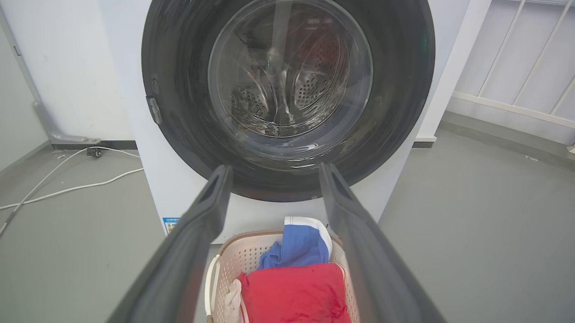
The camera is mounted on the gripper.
<question>Which one is farther, camera-wise: the door located at (180, 67) or the point at (436, 143)?
A) the point at (436, 143) B) the door located at (180, 67)</question>
<answer>A) the point at (436, 143)</answer>
<question>Which one is farther, camera-wise: the point at (373, 21) or the point at (267, 165)?
A) the point at (373, 21) B) the point at (267, 165)</question>
<answer>B) the point at (267, 165)</answer>
<question>Which one is farther, camera-wise: the point at (483, 151) or the point at (241, 299)?
A) the point at (241, 299) B) the point at (483, 151)</question>
<answer>B) the point at (483, 151)</answer>
<question>Which one is farther, camera-wise: the point at (104, 178) or the point at (205, 55)?
A) the point at (104, 178) B) the point at (205, 55)</question>
<answer>A) the point at (104, 178)</answer>
<question>How far from the point at (267, 165) is the door located at (180, 67)?
A) 24 cm B) 11 cm</question>
<answer>A) 24 cm</answer>
<question>Can you estimate how far the point at (205, 55) is from the point at (483, 151)?
A) 343 cm B) 165 cm C) 713 cm D) 80 cm</question>
<answer>B) 165 cm</answer>
<question>Measure how far the point at (104, 178) and the point at (373, 21) are from each other.
A) 108 cm B) 243 cm C) 162 cm</question>
<answer>A) 108 cm</answer>
